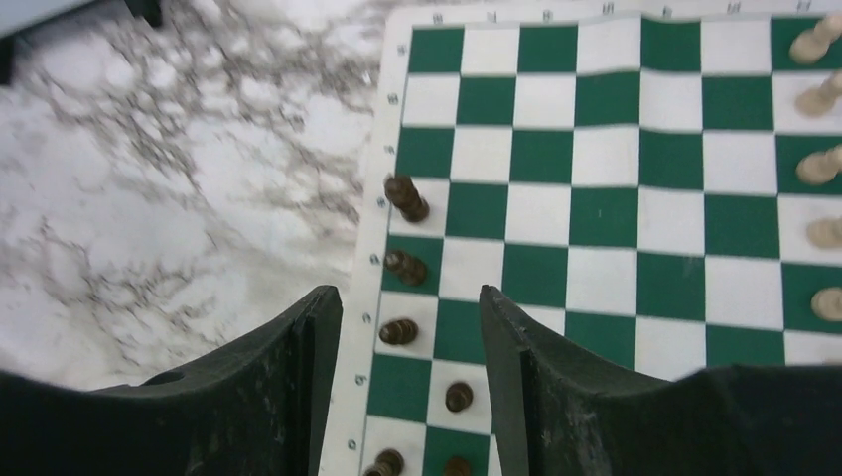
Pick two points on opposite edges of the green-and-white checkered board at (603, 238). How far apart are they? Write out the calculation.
Physical size ~ 25.3 cm
Edge pixels: (359, 238), (805, 238)
Apparent size = 805 - 359 = 446 px
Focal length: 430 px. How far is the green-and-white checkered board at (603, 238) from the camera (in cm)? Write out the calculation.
Depth = focal length * physical size / apparent size = 430 * 25.3 / 446 = 24.4 cm
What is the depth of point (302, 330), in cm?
10.3
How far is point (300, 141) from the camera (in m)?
0.305
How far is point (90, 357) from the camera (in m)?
0.305
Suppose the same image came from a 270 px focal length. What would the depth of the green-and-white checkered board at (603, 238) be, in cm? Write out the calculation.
Depth = focal length * physical size / apparent size = 270 * 25.3 / 446 = 15.3 cm
